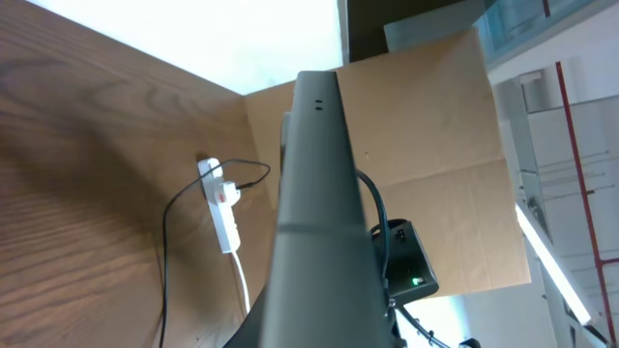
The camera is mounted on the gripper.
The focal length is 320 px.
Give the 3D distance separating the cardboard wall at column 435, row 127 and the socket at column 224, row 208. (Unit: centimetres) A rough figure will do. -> 68 centimetres
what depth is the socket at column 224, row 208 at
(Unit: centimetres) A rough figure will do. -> 68 centimetres
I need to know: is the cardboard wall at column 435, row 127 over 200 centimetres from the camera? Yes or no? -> no
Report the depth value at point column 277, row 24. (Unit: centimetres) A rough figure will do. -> 62 centimetres
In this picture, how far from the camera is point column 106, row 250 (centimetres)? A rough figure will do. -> 39 centimetres
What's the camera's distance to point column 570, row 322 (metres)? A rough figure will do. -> 2.93 metres
